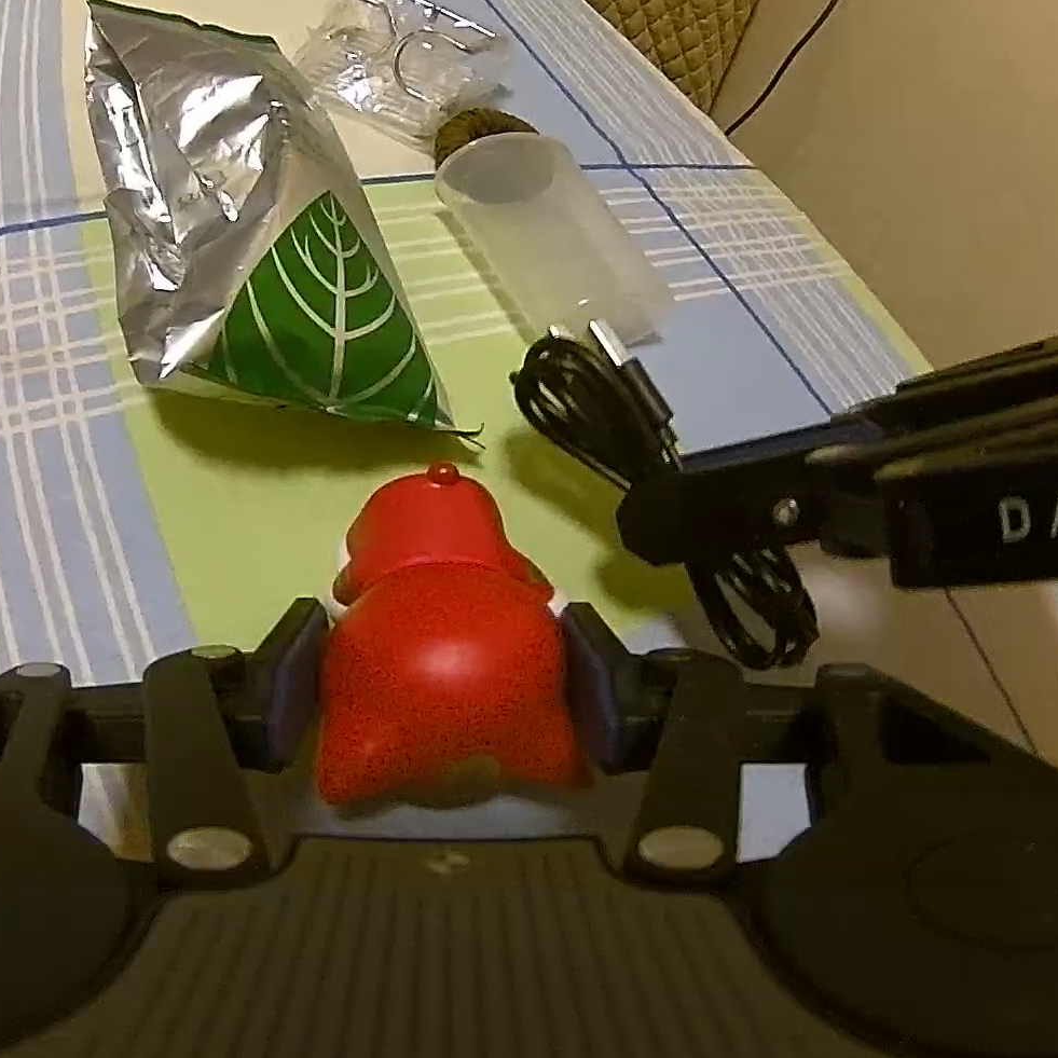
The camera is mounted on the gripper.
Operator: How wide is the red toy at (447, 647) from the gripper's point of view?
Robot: approximately 1.6 in
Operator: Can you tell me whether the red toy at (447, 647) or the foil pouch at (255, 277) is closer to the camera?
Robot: the red toy
